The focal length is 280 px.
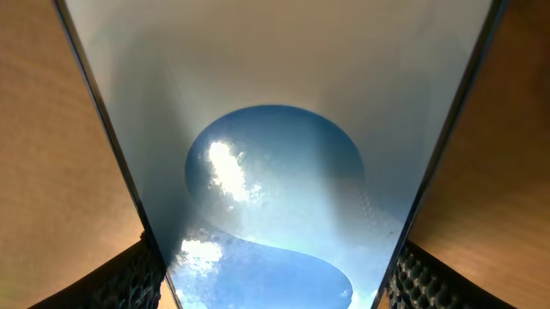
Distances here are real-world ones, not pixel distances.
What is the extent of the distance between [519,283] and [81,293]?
14.2 centimetres

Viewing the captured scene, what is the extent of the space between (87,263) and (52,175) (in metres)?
0.05

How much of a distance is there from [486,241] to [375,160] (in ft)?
0.20

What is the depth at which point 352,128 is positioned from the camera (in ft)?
0.21

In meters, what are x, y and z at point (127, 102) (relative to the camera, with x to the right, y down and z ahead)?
(-0.034, -0.012, 0.062)

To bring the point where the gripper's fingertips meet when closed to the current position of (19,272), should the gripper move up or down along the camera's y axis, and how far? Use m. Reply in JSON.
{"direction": "down", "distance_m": 0.018}

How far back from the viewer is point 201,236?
0.08 metres

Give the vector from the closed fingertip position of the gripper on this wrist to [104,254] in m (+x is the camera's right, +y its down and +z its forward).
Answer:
(-0.068, 0.006, 0.014)

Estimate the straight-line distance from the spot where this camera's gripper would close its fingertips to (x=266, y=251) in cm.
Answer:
1.5

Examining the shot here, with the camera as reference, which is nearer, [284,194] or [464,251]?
[284,194]

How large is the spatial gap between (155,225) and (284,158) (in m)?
0.04

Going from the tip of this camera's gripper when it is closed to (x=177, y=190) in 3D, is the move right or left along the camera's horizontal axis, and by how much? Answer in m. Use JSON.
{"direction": "left", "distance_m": 0.025}

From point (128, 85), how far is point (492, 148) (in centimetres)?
9.0

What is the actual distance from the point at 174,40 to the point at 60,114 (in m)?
0.04

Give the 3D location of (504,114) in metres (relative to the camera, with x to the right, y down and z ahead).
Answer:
(0.055, -0.010, 0.067)

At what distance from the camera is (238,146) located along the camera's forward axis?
0.07m

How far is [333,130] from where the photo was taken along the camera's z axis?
0.209ft

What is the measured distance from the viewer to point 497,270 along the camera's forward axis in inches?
3.95

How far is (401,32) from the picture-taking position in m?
0.05

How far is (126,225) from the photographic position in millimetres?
98

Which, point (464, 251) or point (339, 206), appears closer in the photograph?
point (339, 206)

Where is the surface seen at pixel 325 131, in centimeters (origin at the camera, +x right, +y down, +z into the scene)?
(1.1, -0.5, 6.4)

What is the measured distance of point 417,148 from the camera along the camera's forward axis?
2.59 inches

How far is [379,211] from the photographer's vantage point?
0.07m

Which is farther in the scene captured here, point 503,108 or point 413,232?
point 413,232
